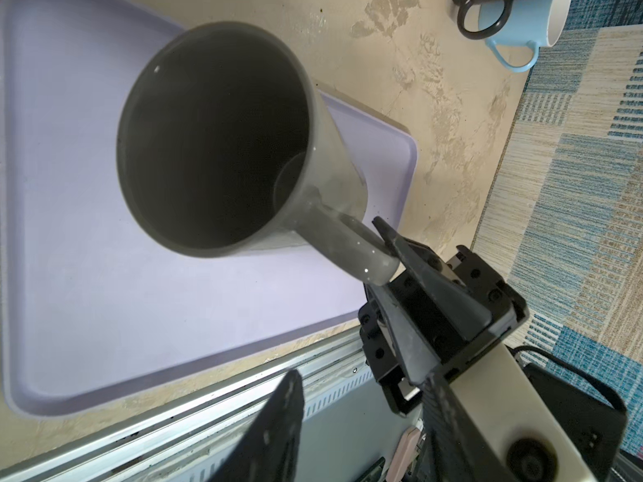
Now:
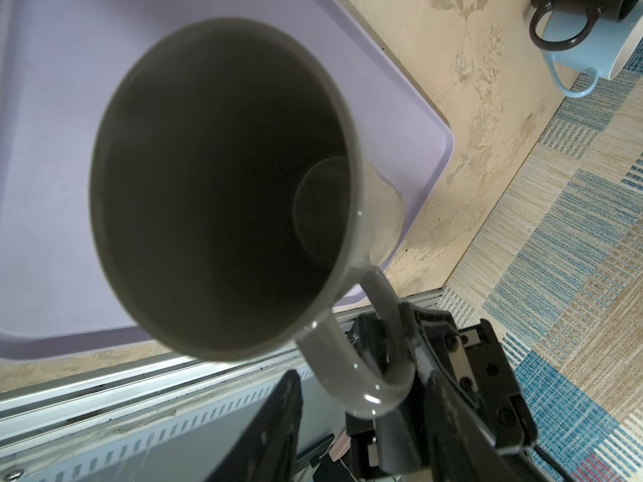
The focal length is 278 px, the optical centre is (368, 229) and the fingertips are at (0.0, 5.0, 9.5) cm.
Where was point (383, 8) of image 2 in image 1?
[306, 52]
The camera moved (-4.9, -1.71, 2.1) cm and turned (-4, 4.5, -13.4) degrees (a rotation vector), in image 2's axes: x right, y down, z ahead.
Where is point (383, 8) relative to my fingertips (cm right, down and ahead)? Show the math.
Same point in image 1: (306, 52)
Lens distortion: small
Corrected for the turn = (306, 52) rotated by (4, -4.5, 13.4) degrees = (327, 7)
Parallax in x = 327 - 383 = -56 px
Pixels from centre = 327 - 368 = -41 px
Depth = (focal length · move right - pixels from centre · move ahead) / parallax = (278 · (-4.9) - (-41) · 2.1) / (-56) = (-1362.2 - (-86.1)) / (-56) = -1276.1 / (-56) = 22.8 cm
Right of the camera ≈ 1.2 cm
Down from the camera ≈ -17.1 cm
From the fingertips = (right, down, depth) - fingertips = (1.2, -17.1, 22.8) - (0.0, 5.0, 9.5) = (1.2, -22.1, 13.3) cm
Would closing now pinch that exact spot? no
